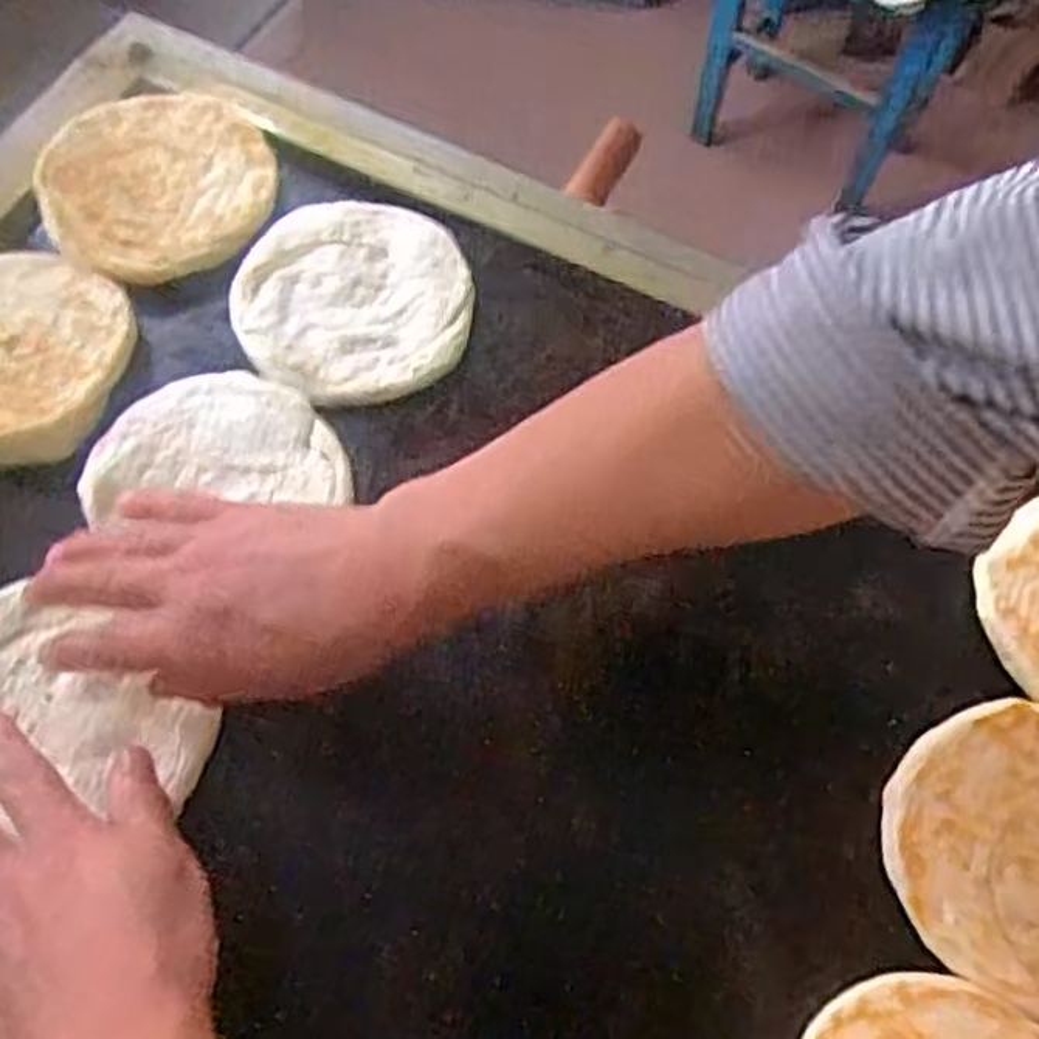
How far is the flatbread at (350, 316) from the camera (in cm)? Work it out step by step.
Endpoints: (227, 302), (474, 302)
True size: about 13.8 cm
Size in pixels = 474 - 227 = 247 px
Focal length: about 1010 px
Depth = focal length * true size / size in pixels = 1010 * 13.8 / 247 = 56.4 cm
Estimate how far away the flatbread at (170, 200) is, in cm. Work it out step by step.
Endpoints: (32, 185), (278, 185)
True size: about 14.3 cm
Size in pixels = 278 - 32 = 246 px
Depth = focal length * true size / size in pixels = 1010 * 14.3 / 246 = 58.7 cm
